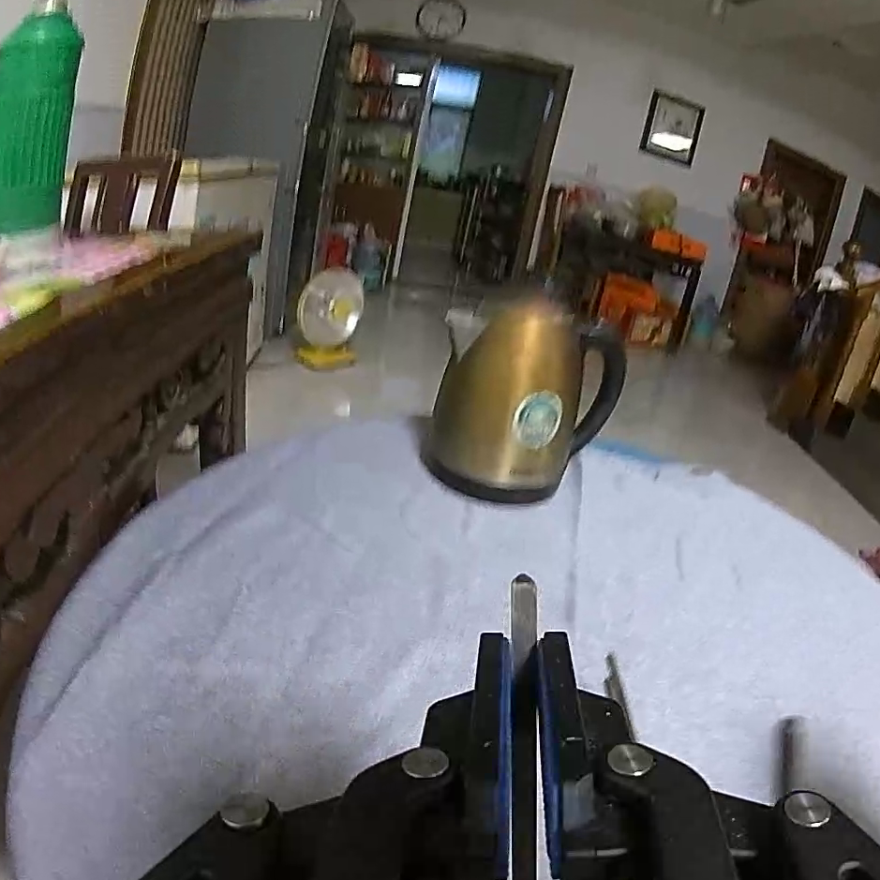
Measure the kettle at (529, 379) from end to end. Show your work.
True span ≈ 21.2 cm
Edge pixels: (509, 502), (544, 297)
Apparent span = sqrt((544 - 509)^2 + (502 - 297)^2) = 208 px
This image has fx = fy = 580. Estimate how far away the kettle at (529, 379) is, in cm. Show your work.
Depth = focal length * true span / apparent span = 580 * 21.2 / 208 = 59.1 cm
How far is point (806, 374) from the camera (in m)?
3.07
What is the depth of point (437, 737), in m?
0.09
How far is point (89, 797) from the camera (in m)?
0.23
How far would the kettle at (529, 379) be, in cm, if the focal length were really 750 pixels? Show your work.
Depth = focal length * true span / apparent span = 750 * 21.2 / 208 = 76.4 cm
